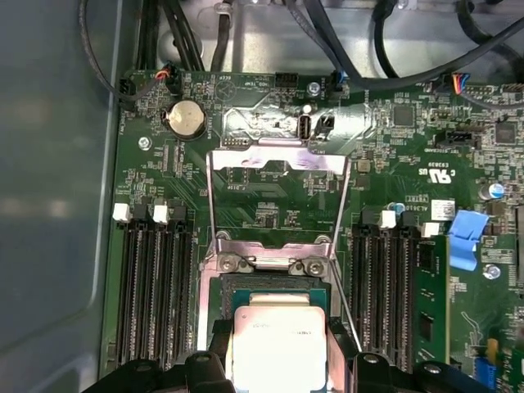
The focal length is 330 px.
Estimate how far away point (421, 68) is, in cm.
20.0
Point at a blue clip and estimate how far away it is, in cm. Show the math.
Position in the image: (468, 225)
Endpoints: (457, 267), (472, 211)
Size in the image = √((472 − 457)² + (267 − 211)²) = 58 px
Real size ≈ 3.0 cm
Distance from the camera = focal length × real size / size in the image = 330 × 3.0 / 58 = 17.1 cm
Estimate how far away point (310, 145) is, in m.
0.183
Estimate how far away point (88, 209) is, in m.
0.163
